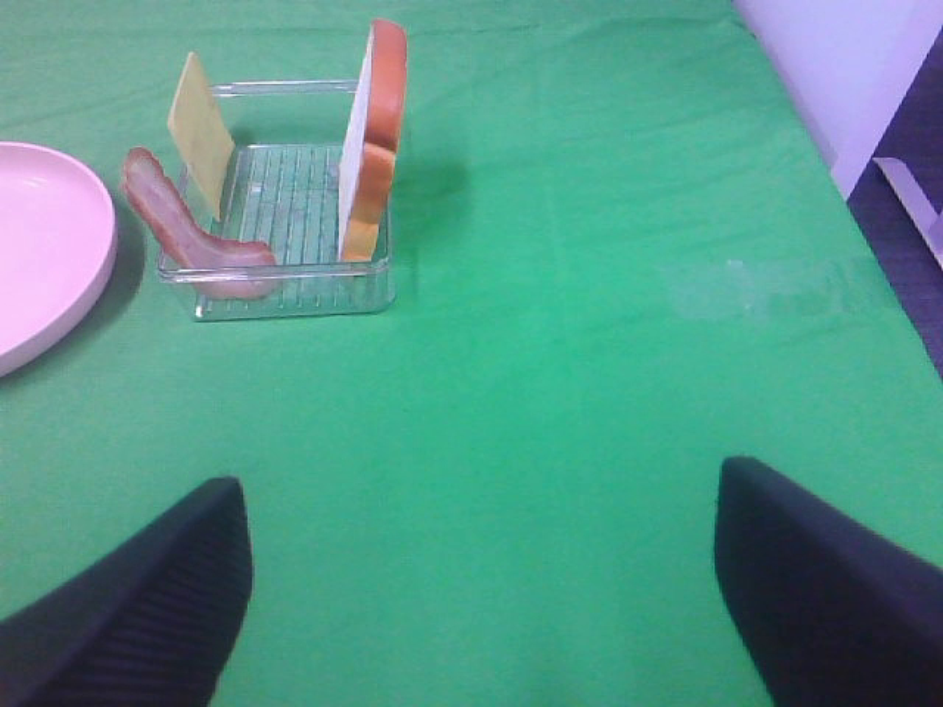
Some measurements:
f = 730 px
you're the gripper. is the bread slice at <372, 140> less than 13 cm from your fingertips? no
